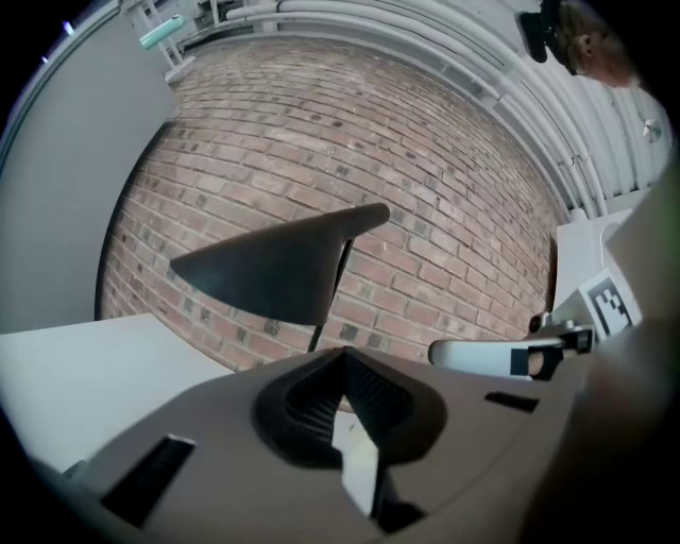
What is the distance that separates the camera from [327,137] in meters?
0.41

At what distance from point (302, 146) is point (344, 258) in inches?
16.05

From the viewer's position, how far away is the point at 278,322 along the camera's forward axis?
0.37 meters

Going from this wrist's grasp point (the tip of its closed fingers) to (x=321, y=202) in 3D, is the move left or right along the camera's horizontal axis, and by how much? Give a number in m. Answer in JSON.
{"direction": "left", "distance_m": 0.061}

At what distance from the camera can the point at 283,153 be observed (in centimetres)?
39.1

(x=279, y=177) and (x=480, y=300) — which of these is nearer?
(x=279, y=177)

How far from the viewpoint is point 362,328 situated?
402 mm

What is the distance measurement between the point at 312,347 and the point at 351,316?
0.563ft

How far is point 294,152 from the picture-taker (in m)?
0.40

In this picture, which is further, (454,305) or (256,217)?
(454,305)

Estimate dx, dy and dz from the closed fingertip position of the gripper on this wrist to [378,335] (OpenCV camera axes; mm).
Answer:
(92, 115, 297)

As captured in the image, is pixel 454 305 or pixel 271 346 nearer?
pixel 271 346

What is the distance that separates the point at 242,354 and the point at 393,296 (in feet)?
1.40

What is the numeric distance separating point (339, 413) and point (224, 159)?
0.83 m

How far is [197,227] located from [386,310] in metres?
0.57

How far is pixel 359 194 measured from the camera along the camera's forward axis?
16.40 inches

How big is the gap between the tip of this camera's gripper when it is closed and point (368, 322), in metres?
0.31

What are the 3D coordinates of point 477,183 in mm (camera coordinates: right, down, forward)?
(550, -362, 483)

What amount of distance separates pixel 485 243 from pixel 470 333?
329mm

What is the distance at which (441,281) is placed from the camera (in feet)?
1.44

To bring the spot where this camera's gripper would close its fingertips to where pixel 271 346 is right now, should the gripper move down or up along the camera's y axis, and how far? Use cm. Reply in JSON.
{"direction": "down", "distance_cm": 13.5}

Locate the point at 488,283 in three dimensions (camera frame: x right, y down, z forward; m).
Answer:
(0.538, 0.039, 0.467)

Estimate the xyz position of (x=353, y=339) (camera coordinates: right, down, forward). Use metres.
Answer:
(0.031, 0.174, 0.398)

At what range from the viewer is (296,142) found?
1.304 ft

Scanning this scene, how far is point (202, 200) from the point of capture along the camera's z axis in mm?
355
